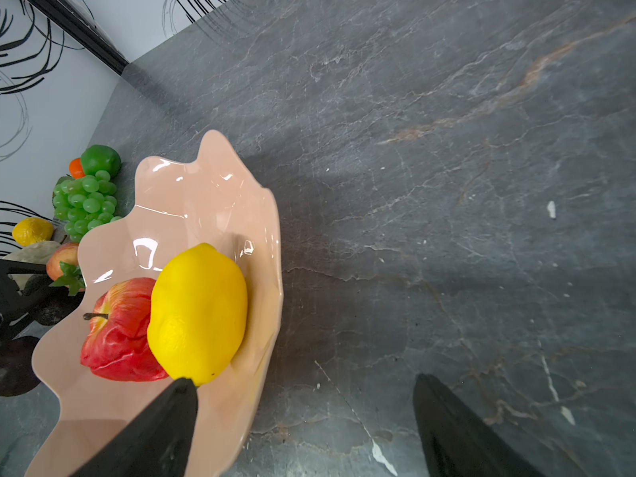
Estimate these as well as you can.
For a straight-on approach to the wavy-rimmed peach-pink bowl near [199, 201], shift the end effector 92 mm left and 4 mm up.
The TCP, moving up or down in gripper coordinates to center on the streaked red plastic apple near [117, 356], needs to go 60 mm down.
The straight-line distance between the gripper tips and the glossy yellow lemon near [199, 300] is 97 mm.
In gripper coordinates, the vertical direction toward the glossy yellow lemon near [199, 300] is down.
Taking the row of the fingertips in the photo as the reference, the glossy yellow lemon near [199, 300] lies above it.
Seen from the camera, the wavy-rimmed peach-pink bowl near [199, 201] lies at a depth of 245 mm.
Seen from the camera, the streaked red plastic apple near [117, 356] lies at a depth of 179 mm.
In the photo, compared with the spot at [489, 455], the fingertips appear higher.
